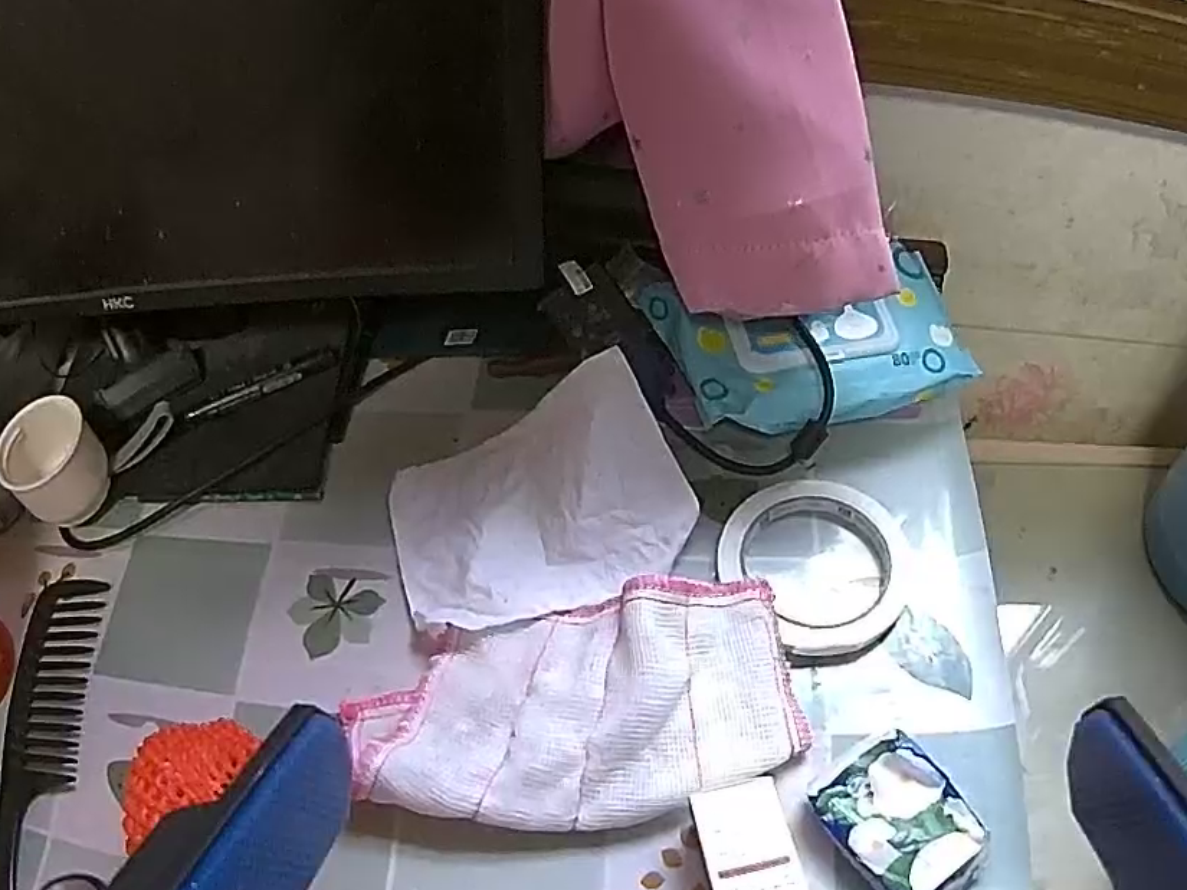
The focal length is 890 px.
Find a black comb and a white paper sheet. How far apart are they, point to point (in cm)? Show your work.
Black comb: at (62, 633), depth ≈ 41.8 cm
White paper sheet: at (574, 502), depth ≈ 46.4 cm
Offset in the image plane ≈ 32.3 cm
Depth offset = 46.4 - 41.8 = 4.6 cm
Distance = sqrt(offset in the image plane^2 + depth offset^2) = sqrt(32.3^2 + 4.6^2) = 32.6 cm
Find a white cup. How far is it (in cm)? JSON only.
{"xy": [46, 450], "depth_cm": 44.1}
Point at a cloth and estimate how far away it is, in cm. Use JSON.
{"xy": [630, 703], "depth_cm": 38.0}
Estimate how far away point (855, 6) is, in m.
0.429
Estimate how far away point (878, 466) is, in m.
0.501
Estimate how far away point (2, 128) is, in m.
0.338
